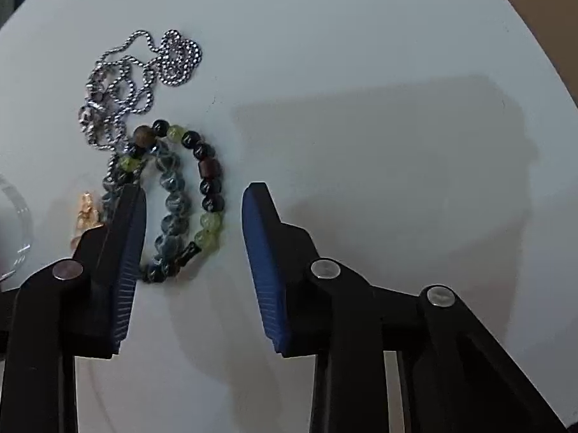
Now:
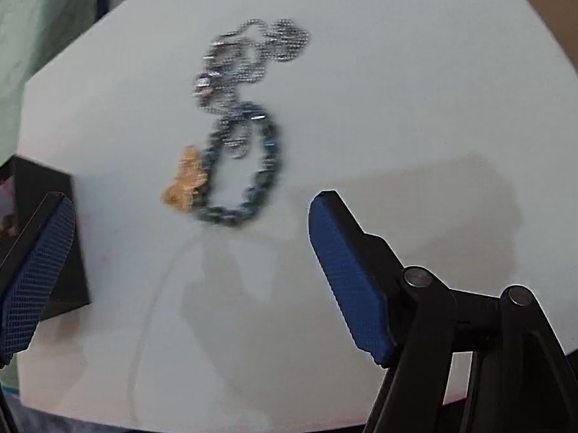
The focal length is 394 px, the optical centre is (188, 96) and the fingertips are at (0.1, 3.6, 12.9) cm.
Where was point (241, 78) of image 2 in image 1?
[128, 108]
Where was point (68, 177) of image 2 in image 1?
out of view
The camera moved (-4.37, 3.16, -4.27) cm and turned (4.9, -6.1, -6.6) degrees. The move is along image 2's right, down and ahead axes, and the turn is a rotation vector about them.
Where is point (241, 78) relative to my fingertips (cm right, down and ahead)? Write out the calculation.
Match in image 1: (128, 108)
Lens distortion: small
Without the rotation = (128, 108) rotated by (-4.9, 6.1, 6.6) degrees = (167, 137)
Shift in x = 167 − 241 = -74 px
Pixels from centre = 167 − 188 = -21 px
Depth = (focal length × move right − pixels from centre × move ahead) / shift = (394 × (-4.37) − (-21) × (-4.27)) / (-74) = (-1721.78 − 89.67) / (-74) = -1811.45 / (-74) = 24.5 cm
Right of the camera = (x − centre x) × depth / focal length = (241 − 188) × 24.5 / 394 = 3.3 cm
Down from the camera = (y − centre y) × depth / focal length = (78 − 96) × 24.5 / 394 = -1.1 cm
Offset = (right, down, depth) − fingertips = (3.3, -1.1, 24.5) − (0.1, 3.6, 12.9) = (3.2, -4.7, 11.6) cm
Between the fingers? no
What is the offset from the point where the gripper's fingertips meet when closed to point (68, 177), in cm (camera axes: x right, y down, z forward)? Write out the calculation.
Match in image 1: out of view, so can't triangulate
Depth by eye ≈ 31.8 cm
Right of the camera ≈ -10.1 cm
Down from the camera ≈ 6.9 cm
Offset = (right, down, depth) − fingertips = (-10.1, 6.9, 31.8) − (0.1, 3.6, 12.9) = (-10.2, 3.3, 18.9) cm
Between the fingers? no
